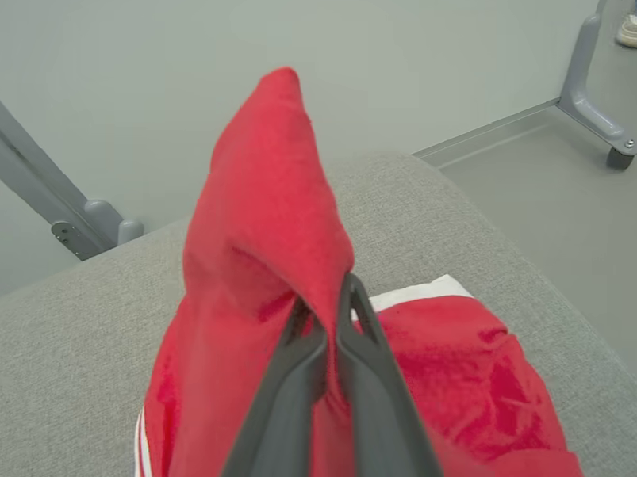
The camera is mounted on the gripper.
(1) depth of the point at (x=19, y=91)
Report lengths in cm. Number only.
Solution: 51.9
(2) If you stretched a string from the point at (x=40, y=68) straight to the point at (x=220, y=95), how long would it be, in cm? Number only.
Solution: 23.9
(3) distance from camera to the point at (x=424, y=304), in cm? Number only.
Solution: 24.7
(4) Camera distance of the point at (x=8, y=112), in cm? Number only.
Solution: 52.9
(5) For the point at (x=40, y=68) and the point at (x=109, y=290), whose distance to the camera is larger?
Solution: point at (x=40, y=68)
(6) camera to the point at (x=2, y=141) distance pls
Report lengths in cm. Number only.
Solution: 54.8
(7) Find the distance between the point at (x=220, y=95) and the camera. Report lengths in cm. Number only.
Solution: 62.1
